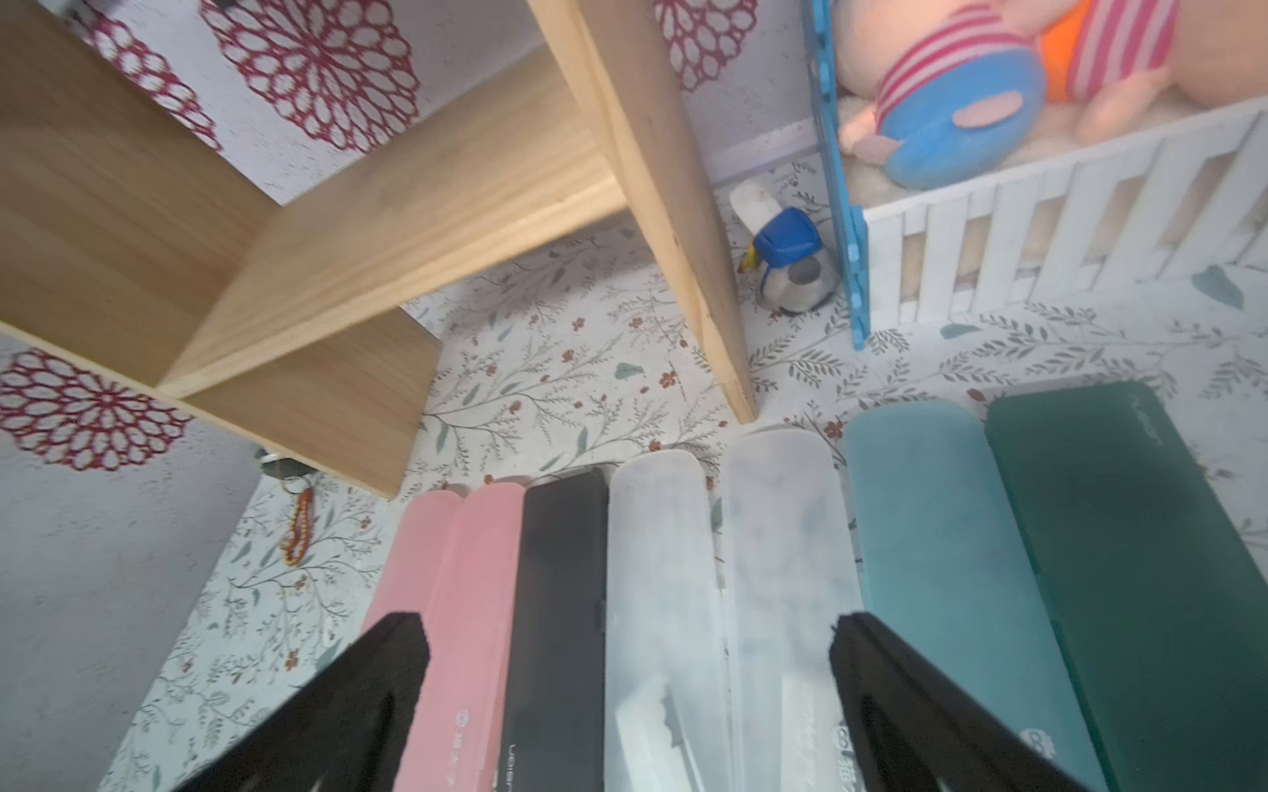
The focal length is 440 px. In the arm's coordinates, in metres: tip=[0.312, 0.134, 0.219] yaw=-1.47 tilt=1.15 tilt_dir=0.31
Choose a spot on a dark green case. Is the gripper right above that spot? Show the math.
Dark green case: pixel (1151, 581)
Spot straight below the gripper: (792, 704)
Gap right in the picture ~ 0.166 m
Gap up in the picture ~ 0.039 m
Picture right, in the arm's axes = (cos(yaw), sin(yaw)) = (cos(-1.47), sin(-1.47)) = (0.101, -0.995)
Picture up, in the arm's axes = (-sin(yaw), cos(yaw)) = (0.995, 0.101)
Move = gap right * picture right + gap up * picture up = 0.166 * (0.101, -0.995) + 0.039 * (0.995, 0.101) = (0.056, -0.161) m
Goal = tip + move = (0.312, 0.134) + (0.056, -0.161) = (0.368, -0.027) m
Length of the move = sqrt(0.056**2 + (-0.161)**2) = 0.170 m
Lined up (within 0.02 m)? 0.170 >= 0.02, so no
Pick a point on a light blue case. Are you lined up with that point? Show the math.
Light blue case: pixel (953, 589)
Spot straight below the gripper: (792, 704)
Gap right in the picture ~ 0.094 m
Gap up in the picture ~ 0.046 m
Picture right, in the arm's axes = (cos(yaw), sin(yaw)) = (cos(-1.47), sin(-1.47)) = (0.101, -0.995)
Picture up, in the arm's axes = (-sin(yaw), cos(yaw)) = (0.995, 0.101)
Move = gap right * picture right + gap up * picture up = 0.094 * (0.101, -0.995) + 0.046 * (0.995, 0.101) = (0.055, -0.089) m
Goal = tip + move = (0.312, 0.134) + (0.055, -0.089) = (0.367, 0.045) m
Length of the move = sqrt(0.055**2 + (-0.089)**2) = 0.105 m
Lined up (within 0.02 m)? 0.105 >= 0.02, so no
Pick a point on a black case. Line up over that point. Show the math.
Black case: pixel (552, 724)
Spot straight below the gripper: (792, 704)
Gap right in the picture ~ -0.147 m
Gap up in the picture ~ -0.008 m
Picture right, in the arm's axes = (cos(yaw), sin(yaw)) = (cos(-1.47), sin(-1.47)) = (0.101, -0.995)
Picture up, in the arm's axes = (-sin(yaw), cos(yaw)) = (0.995, 0.101)
Move = gap right * picture right + gap up * picture up = -0.147 * (0.101, -0.995) + (-0.008) * (0.995, 0.101) = (-0.023, 0.145) m
Goal = tip + move = (0.312, 0.134) + (-0.023, 0.145) = (0.289, 0.279) m
Length of the move = sqrt((-0.023)**2 + 0.145**2) = 0.147 m
Lined up before moving (within 0.02 m)? 0.147 >= 0.02, so no
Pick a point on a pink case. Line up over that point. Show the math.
Pink case: pixel (456, 732)
Spot straight below the gripper: (792, 704)
Gap right in the picture ~ -0.230 m
Gap up in the picture ~ -0.013 m
Picture right, in the arm's axes = (cos(yaw), sin(yaw)) = (cos(-1.47), sin(-1.47)) = (0.101, -0.995)
Picture up, in the arm's axes = (-sin(yaw), cos(yaw)) = (0.995, 0.101)
Move = gap right * picture right + gap up * picture up = -0.230 * (0.101, -0.995) + (-0.013) * (0.995, 0.101) = (-0.036, 0.228) m
Goal = tip + move = (0.312, 0.134) + (-0.036, 0.228) = (0.276, 0.362) m
Length of the move = sqrt((-0.036)**2 + 0.228**2) = 0.231 m
Lined up before moving (within 0.02 m)? 0.231 >= 0.02, so no
